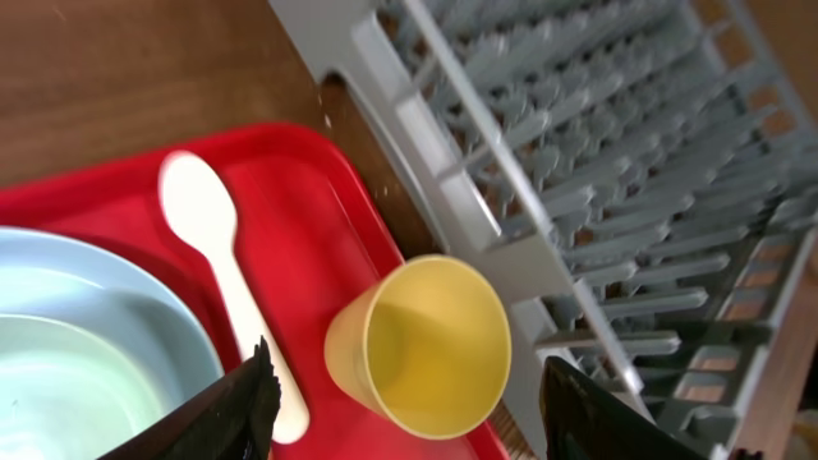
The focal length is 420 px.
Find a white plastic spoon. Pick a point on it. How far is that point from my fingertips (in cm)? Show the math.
Where the fingertips would meet: pixel (405, 378), depth ≈ 9.5 cm
White plastic spoon: pixel (194, 197), depth ≈ 21.4 cm
Ahead = object depth - fingertip depth = 21.4 - 9.5 = 11.9 cm
Right of the fingertips ≈ -11.1 cm
Down from the fingertips ≈ -5.1 cm
Straight-line distance = √(ahead² + right² + down²) = √(11.9² + (-11.1)² + (-5.1)²) = 17.1 cm
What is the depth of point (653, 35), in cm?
50.5
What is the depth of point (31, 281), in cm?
17.5
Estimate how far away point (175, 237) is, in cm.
21.4
